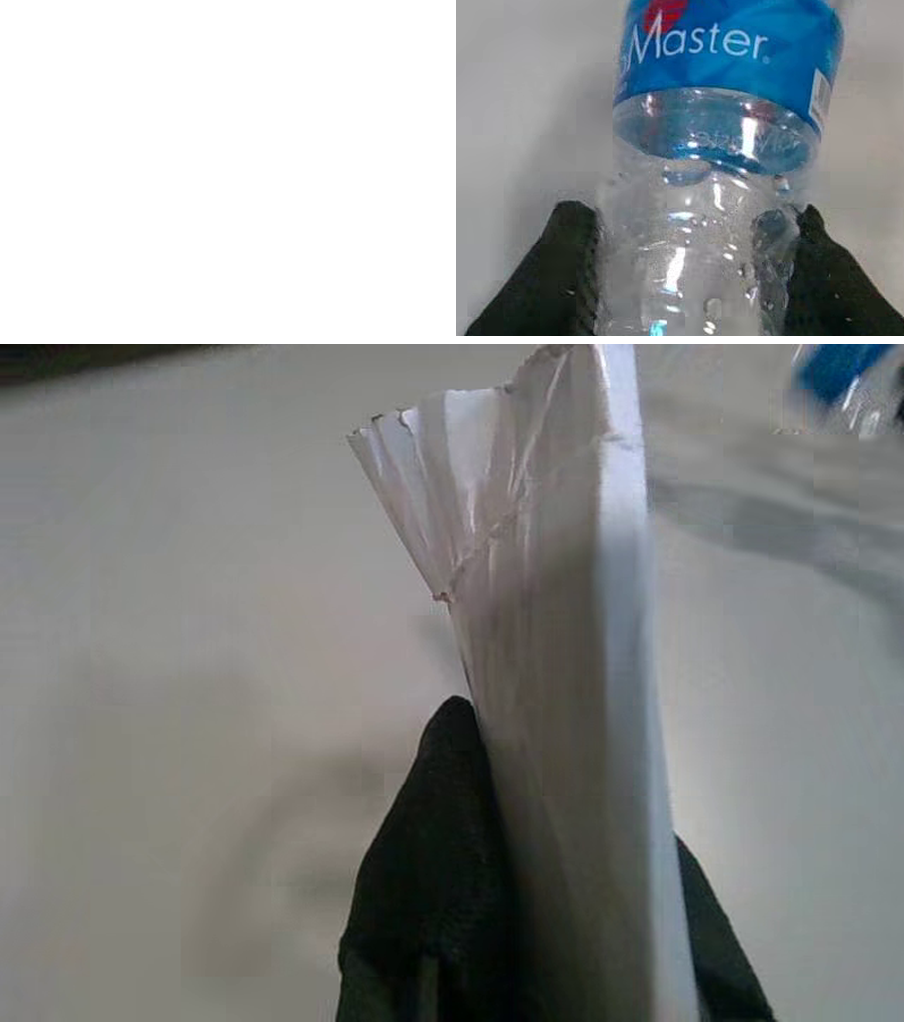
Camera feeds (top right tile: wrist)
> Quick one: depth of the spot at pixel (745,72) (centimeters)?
9.0
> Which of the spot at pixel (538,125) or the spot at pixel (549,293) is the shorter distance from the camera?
spot at pixel (549,293)
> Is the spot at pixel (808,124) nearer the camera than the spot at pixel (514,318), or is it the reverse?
spot at pixel (514,318)
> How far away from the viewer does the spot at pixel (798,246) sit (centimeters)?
8.8
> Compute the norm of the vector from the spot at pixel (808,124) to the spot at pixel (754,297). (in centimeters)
3.7
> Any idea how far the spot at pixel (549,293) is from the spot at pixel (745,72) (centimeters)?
5.4
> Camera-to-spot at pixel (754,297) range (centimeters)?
8.1
